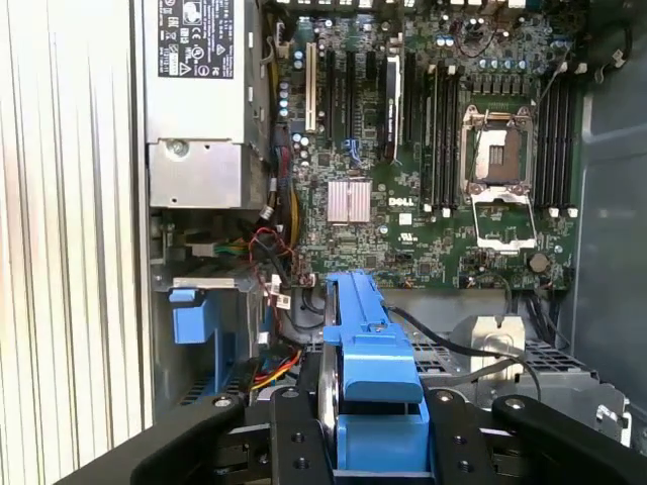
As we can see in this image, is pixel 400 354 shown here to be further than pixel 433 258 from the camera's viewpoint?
No

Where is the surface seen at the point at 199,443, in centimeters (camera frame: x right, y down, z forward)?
(-2.9, 4.5, 9.3)

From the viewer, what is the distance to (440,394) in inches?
4.20

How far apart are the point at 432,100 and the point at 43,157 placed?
42.9 centimetres

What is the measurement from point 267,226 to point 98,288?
0.21 m

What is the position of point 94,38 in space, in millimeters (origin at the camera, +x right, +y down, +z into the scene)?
(-247, -226, 427)

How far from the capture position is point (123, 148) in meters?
0.44

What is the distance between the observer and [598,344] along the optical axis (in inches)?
15.85

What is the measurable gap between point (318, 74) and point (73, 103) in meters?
0.27

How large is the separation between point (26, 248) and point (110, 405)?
20.6cm

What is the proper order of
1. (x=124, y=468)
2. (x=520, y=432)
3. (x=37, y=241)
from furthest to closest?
(x=37, y=241) > (x=520, y=432) > (x=124, y=468)

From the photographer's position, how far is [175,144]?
0.28 m

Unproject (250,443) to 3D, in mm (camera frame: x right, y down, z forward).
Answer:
(-18, 48, 98)

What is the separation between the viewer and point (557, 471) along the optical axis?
0.297ft

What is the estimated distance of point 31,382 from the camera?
1.507 ft

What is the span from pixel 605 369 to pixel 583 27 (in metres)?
0.36

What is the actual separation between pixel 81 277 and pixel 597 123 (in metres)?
0.59

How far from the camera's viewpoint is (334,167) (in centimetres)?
42.7

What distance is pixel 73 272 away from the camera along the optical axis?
0.45 meters

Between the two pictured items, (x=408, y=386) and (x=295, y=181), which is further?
(x=295, y=181)

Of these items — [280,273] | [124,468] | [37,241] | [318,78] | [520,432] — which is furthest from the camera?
[37,241]

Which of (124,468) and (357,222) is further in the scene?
(357,222)

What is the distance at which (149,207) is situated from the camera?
287 millimetres
